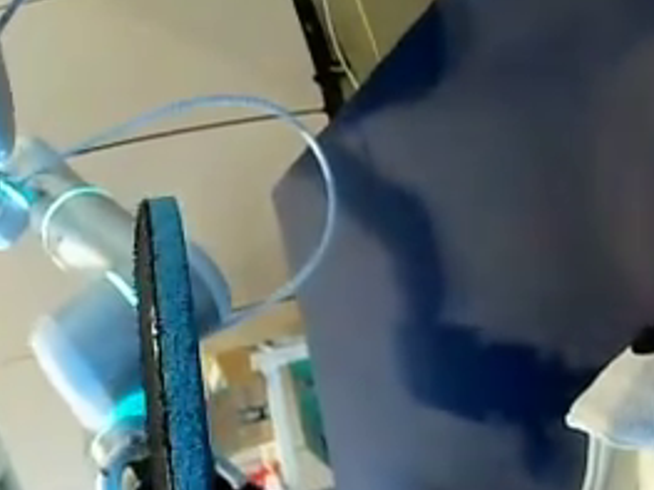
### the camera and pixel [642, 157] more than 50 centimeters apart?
no

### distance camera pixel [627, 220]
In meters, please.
0.308 meters

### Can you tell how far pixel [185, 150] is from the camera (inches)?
85.2 inches

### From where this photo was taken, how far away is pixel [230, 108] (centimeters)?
223.1 centimeters

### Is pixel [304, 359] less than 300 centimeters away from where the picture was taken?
yes

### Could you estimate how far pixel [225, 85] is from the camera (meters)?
2.262 meters

